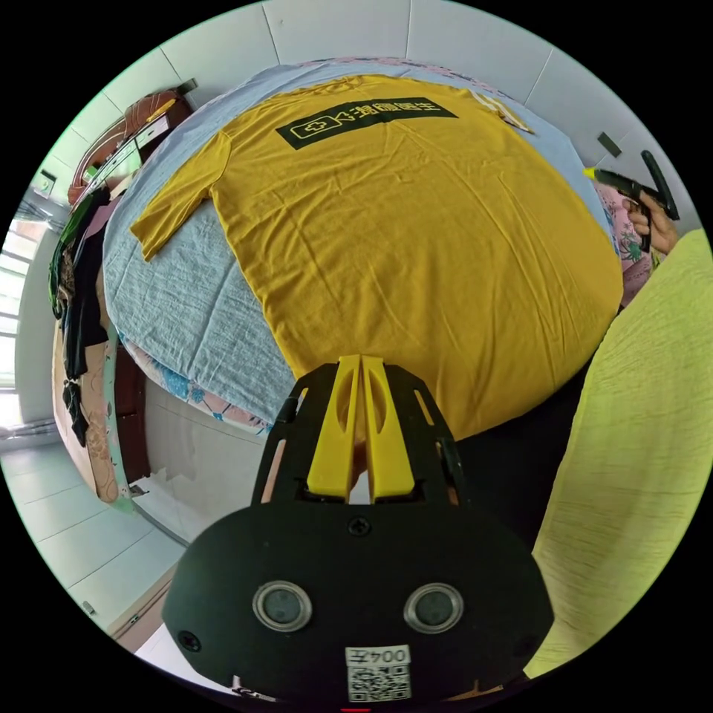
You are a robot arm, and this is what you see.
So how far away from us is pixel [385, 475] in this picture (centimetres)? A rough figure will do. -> Somewhere near 6 centimetres.
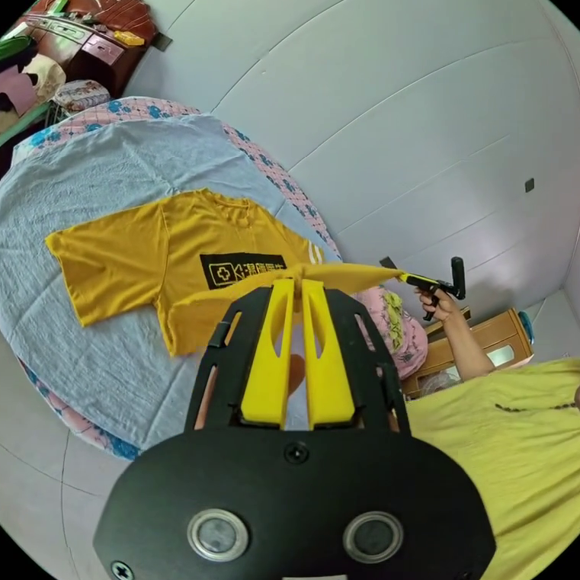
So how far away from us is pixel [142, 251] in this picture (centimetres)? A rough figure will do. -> Somewhere near 47 centimetres.
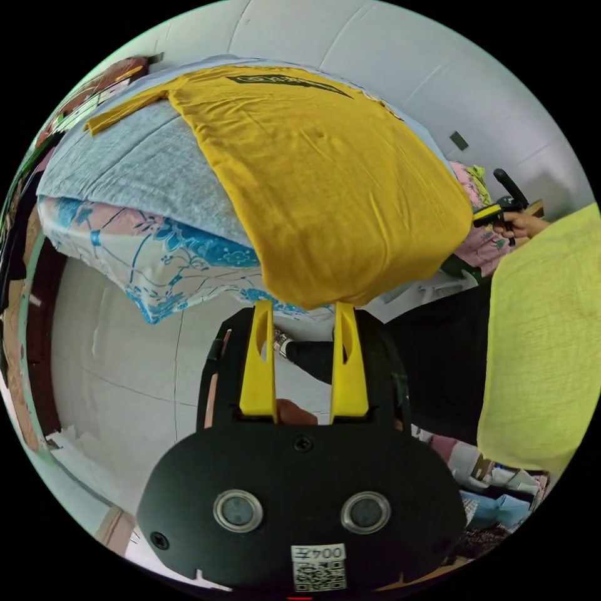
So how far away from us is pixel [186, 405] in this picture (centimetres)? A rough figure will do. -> Somewhere near 87 centimetres.
